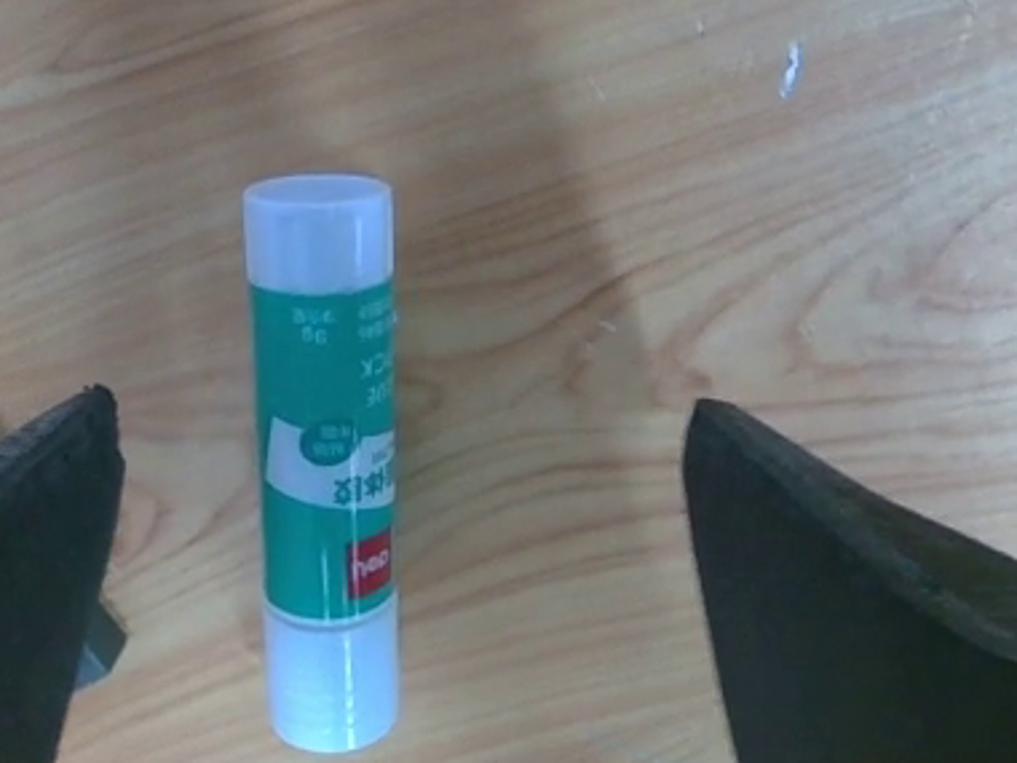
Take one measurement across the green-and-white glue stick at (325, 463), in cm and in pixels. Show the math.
Real size ≈ 1.8 cm
Edge pixels: (261, 465), (395, 461)
Size in the image = √((395 − 261)² + (465 − 461)²) = 134 px
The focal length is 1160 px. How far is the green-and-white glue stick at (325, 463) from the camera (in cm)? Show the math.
Depth = focal length × real size / size in the image = 1160 × 1.8 / 134 = 15.6 cm
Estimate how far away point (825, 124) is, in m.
0.15
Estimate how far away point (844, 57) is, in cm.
15.2
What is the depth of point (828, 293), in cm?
16.1
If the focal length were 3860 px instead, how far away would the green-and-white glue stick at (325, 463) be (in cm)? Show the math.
Depth = focal length × real size / size in the image = 3860 × 1.8 / 134 = 51.9 cm
